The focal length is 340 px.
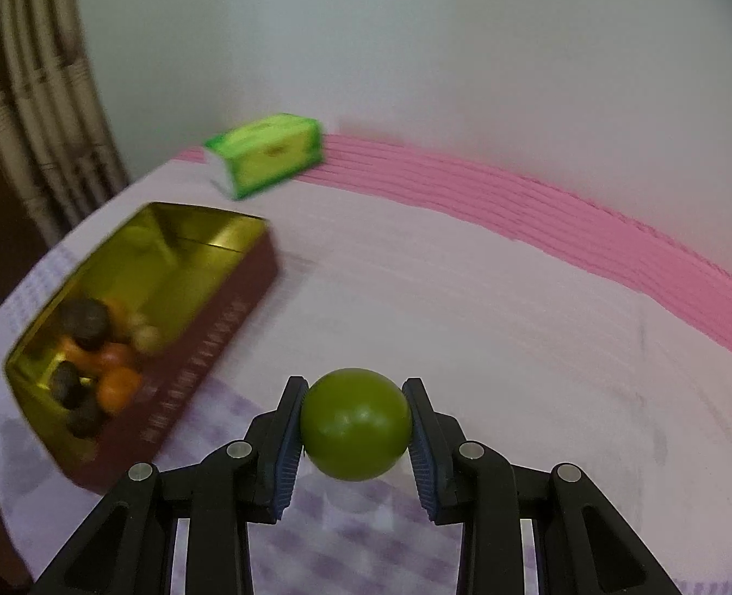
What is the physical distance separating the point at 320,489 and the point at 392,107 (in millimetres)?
453

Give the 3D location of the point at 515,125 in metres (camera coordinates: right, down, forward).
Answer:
(0.188, -0.214, 0.348)

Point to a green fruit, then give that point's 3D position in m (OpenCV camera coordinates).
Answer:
[357, 432], at (-0.002, 0.038, 0.088)

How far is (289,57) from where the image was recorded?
418mm

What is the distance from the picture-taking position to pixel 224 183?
369mm

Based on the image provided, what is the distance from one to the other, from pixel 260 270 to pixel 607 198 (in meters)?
0.42

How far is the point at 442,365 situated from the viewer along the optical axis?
0.21 metres

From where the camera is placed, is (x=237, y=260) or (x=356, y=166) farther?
(x=356, y=166)

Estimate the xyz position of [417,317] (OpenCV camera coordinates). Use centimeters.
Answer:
(3.8, 1.4, 24.3)

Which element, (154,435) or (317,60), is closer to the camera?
(154,435)

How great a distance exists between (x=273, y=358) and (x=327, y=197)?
205mm

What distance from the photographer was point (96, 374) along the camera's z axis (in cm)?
18.5

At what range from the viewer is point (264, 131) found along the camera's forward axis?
0.36 metres

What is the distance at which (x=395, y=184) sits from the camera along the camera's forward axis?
1.224 feet

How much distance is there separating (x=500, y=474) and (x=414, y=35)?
45.4 centimetres

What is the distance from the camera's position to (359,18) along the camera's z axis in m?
0.33

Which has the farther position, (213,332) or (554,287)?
(554,287)

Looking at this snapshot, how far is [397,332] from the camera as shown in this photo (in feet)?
0.77
